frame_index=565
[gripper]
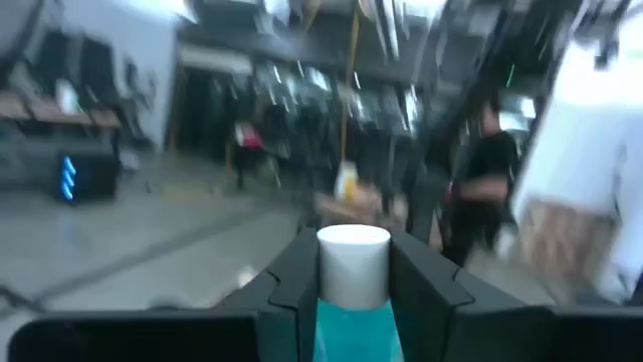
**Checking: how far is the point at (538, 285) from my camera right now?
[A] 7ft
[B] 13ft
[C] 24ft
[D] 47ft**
B

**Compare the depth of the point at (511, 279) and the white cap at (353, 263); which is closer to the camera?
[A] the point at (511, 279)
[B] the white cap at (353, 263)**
B

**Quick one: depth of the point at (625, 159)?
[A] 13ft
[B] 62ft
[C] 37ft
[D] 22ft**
A

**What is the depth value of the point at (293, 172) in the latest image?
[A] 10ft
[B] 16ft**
B

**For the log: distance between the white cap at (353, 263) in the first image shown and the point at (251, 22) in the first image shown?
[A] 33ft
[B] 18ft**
B

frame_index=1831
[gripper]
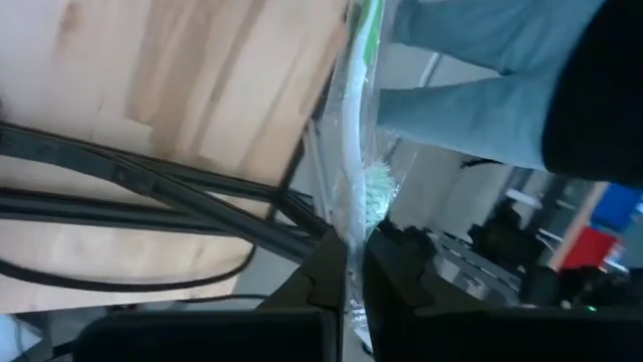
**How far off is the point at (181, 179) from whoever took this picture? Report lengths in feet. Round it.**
1ft

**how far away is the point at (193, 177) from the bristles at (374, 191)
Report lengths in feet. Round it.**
1ft

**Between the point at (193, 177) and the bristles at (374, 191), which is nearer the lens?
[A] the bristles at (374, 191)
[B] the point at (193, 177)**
A

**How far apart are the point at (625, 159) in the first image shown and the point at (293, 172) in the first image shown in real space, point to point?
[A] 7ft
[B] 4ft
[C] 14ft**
C

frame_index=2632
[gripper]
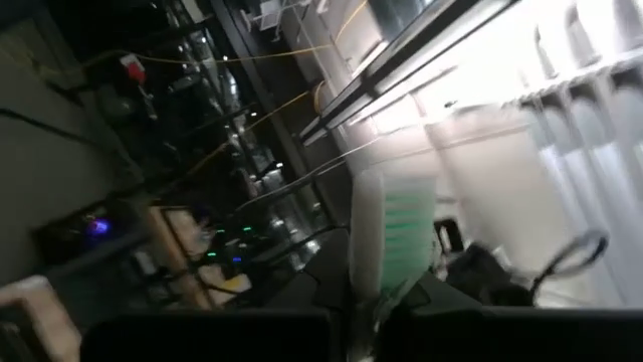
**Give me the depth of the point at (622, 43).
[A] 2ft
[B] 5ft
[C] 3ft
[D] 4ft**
D

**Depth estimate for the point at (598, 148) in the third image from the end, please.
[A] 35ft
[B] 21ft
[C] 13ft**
C

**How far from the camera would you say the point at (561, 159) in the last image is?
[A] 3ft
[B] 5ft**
B

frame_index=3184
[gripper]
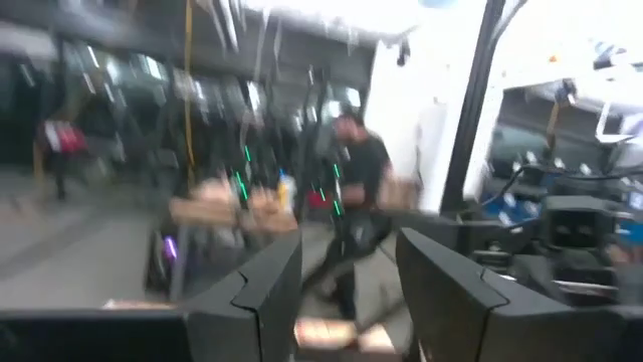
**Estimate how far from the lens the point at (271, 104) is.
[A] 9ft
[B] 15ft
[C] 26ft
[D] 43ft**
B

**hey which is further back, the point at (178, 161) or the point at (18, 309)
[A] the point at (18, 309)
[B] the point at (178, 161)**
B

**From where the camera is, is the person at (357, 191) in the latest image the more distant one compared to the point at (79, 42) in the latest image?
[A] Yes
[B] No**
B

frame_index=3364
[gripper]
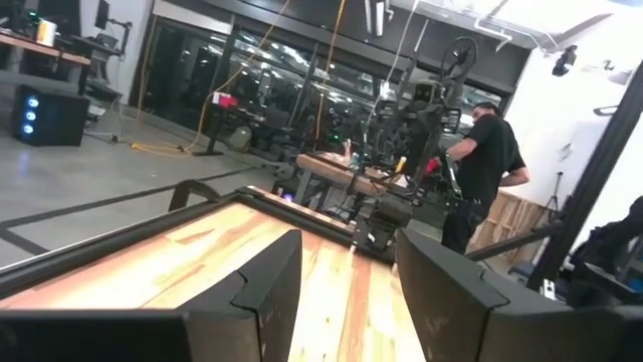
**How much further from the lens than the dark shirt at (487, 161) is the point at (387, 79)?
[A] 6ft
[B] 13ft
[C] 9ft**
C

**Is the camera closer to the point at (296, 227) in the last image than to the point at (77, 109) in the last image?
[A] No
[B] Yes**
B

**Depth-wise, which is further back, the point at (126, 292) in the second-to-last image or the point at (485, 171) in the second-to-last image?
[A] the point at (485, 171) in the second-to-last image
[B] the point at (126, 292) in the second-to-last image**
A

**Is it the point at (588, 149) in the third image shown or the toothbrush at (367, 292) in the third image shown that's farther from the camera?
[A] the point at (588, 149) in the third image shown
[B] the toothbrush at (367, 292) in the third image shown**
A

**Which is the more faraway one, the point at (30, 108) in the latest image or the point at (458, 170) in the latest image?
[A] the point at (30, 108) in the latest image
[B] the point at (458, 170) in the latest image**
A

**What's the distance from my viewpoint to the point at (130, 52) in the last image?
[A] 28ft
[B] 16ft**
B

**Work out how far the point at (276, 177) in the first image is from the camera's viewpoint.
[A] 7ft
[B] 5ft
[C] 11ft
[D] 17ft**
D

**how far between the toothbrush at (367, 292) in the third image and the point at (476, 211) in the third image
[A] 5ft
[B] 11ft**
B

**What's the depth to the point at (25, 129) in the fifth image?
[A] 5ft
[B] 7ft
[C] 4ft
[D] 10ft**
D

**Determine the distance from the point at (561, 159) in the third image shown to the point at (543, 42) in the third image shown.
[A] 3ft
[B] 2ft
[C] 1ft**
B

